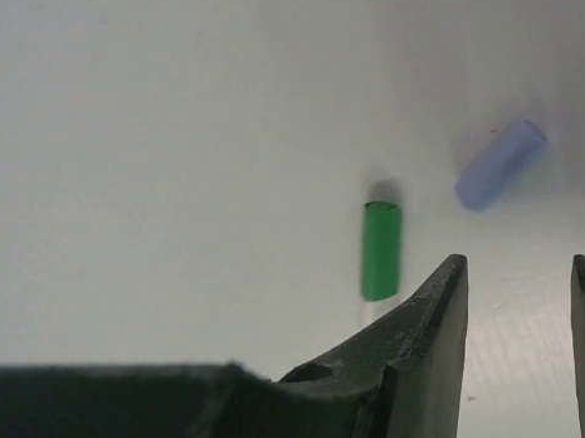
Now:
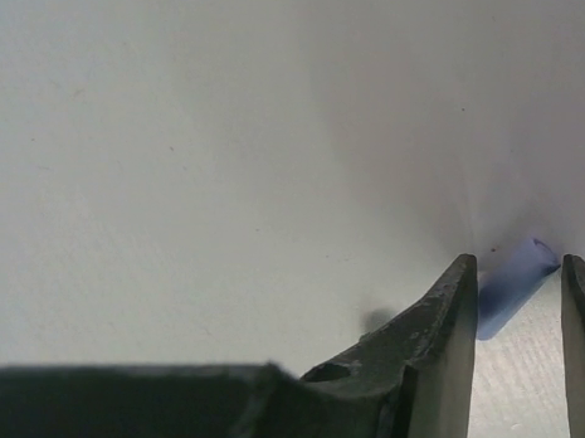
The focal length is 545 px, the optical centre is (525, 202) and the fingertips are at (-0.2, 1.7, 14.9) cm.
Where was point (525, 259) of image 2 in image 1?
[516, 138]
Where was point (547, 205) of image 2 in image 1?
[543, 89]
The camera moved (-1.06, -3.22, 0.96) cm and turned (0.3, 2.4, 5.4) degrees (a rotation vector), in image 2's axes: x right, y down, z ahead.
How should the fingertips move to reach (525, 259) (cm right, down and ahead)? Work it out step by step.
Same point in image 1: (516, 138)
Lens distortion: small
With the camera's turn undone = (516, 138) rotated by (-0.3, -2.4, -5.4) degrees = (487, 143)
Shift in y = 143 - 259 = -116 px
Pixels from centre = 143 - 202 = -59 px
Depth = (focal length × move down - pixels from centre × move ahead) / shift = (545 × (-3.22) - (-59) × 0.96) / (-116) = (-1754.9 - (-56.64)) / (-116) = -1698.26 / (-116) = 14.6 cm
Right of the camera = (x - centre x) × depth / focal length = (525 - 525) × 14.6 / 545 = 0.0 cm
Down from the camera = (y - centre y) × depth / focal length = (259 - 202) × 14.6 / 545 = 1.5 cm
From the fingertips = (right, down, depth) - fingertips = (0.0, 1.5, 14.6) - (-0.2, 1.7, 14.9) = (0.2, -0.2, -0.3) cm
Between the fingers? yes
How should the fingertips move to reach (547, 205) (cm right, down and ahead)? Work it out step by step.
Same point in image 1: (543, 89)
Lens distortion: small
With the camera's turn undone = (543, 89) rotated by (-0.3, -2.4, -5.4) degrees = (510, 92)
Shift in y = 92 - 205 = -113 px
Pixels from centre = 92 - 202 = -110 px
Depth = (focal length × move down - pixels from centre × move ahead) / shift = (545 × (-3.22) - (-110) × 0.96) / (-113) = (-1754.9 - (-105.6)) / (-113) = -1649.3 / (-113) = 14.6 cm
Right of the camera = (x - centre x) × depth / focal length = (547 - 525) × 14.6 / 545 = 0.6 cm
Down from the camera = (y - centre y) × depth / focal length = (205 - 202) × 14.6 / 545 = 0.1 cm
From the fingertips = (right, down, depth) - fingertips = (0.6, 0.1, 14.6) - (-0.2, 1.7, 14.9) = (0.8, -1.6, -0.3) cm
Between the fingers? maybe
